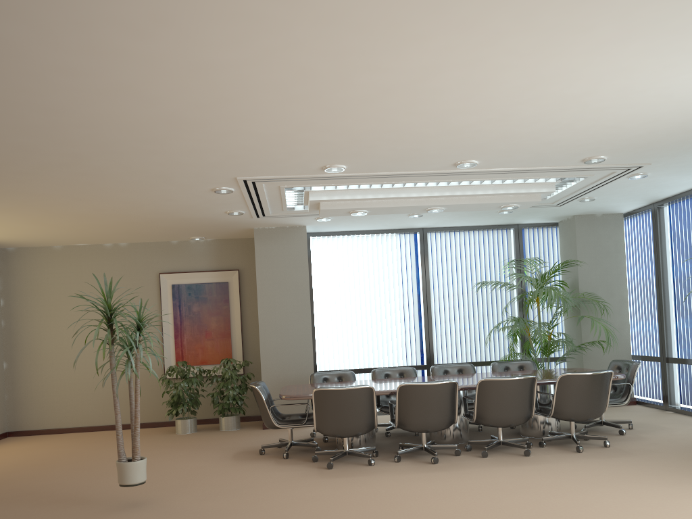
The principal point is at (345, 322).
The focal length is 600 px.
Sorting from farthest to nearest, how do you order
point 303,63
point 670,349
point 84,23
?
point 670,349 → point 303,63 → point 84,23

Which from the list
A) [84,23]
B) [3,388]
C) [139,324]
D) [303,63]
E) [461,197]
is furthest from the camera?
[3,388]

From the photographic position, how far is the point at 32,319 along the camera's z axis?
9.63 m

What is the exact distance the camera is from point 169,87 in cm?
380

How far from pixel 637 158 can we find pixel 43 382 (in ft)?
29.6

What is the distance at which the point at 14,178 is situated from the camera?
18.6 ft

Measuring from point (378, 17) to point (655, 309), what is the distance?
24.7ft

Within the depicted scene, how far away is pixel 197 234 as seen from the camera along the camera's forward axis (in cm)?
928

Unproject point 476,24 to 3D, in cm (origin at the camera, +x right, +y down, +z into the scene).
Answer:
(70, -161, 321)

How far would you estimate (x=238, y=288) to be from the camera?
982 cm

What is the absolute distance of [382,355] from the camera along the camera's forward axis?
9.87 metres

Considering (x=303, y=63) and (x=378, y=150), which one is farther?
(x=378, y=150)

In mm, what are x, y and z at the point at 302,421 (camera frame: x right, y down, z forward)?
(-504, 1137, 6885)

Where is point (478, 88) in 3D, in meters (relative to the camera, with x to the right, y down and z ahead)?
(0.91, -1.61, 4.09)

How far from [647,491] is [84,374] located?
8.28 m

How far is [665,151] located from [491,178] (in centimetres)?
173

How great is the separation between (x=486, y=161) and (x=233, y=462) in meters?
4.24

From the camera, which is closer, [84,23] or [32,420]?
[84,23]

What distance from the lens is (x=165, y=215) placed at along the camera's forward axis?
7730mm

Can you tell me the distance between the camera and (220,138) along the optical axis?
190 inches

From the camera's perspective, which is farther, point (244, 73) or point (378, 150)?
point (378, 150)

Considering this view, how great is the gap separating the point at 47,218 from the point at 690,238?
336 inches

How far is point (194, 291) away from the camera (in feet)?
32.1
